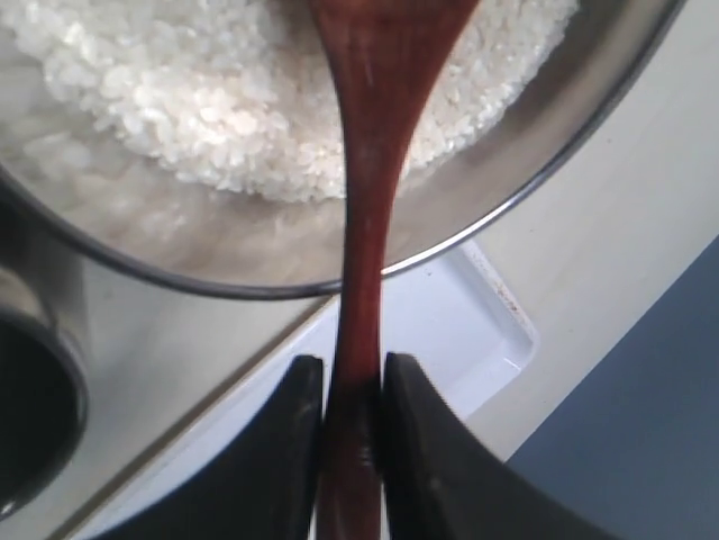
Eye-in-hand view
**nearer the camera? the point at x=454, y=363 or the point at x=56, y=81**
Of the point at x=454, y=363 and the point at x=56, y=81, nearest the camera position is the point at x=56, y=81.

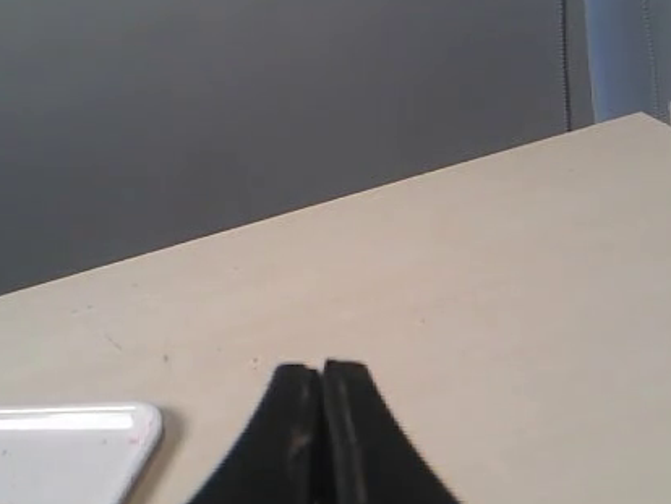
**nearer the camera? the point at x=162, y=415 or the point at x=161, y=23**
Of the point at x=162, y=415 and the point at x=161, y=23, nearest the camera position is the point at x=162, y=415.

